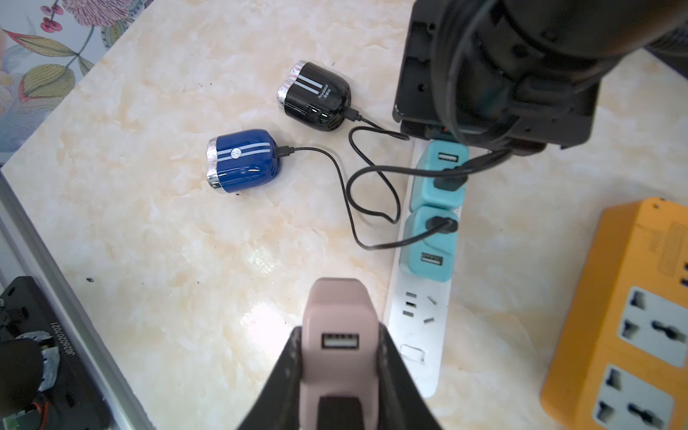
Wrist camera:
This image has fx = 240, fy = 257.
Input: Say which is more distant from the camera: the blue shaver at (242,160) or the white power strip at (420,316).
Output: blue shaver
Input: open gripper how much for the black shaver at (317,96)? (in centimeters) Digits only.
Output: 6.8
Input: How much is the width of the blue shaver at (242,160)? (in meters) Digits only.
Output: 0.066
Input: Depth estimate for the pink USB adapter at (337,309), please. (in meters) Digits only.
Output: 0.081
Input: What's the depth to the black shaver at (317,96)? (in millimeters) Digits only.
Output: 231
